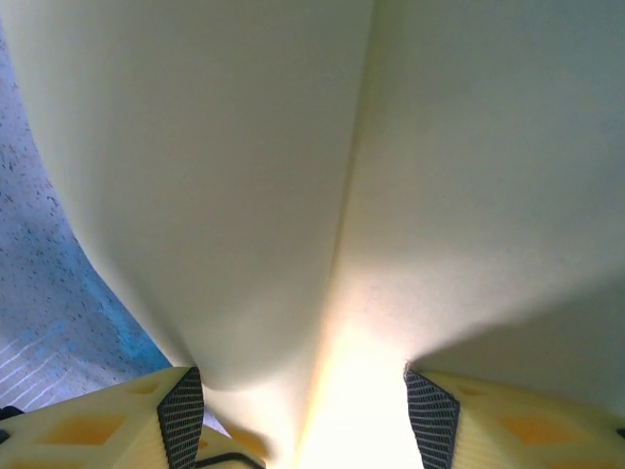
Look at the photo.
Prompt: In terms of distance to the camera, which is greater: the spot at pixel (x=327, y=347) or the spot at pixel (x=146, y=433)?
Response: The spot at pixel (x=327, y=347)

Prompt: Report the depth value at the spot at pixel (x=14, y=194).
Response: 0.154 m

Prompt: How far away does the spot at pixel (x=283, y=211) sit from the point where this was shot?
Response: 0.084 m

